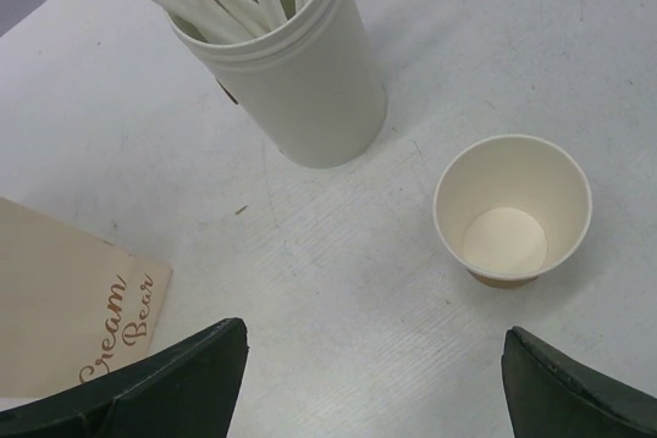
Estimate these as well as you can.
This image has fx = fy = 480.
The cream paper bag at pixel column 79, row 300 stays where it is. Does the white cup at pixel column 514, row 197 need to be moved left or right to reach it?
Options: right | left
left

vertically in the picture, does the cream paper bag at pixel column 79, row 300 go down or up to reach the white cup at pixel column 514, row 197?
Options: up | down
up

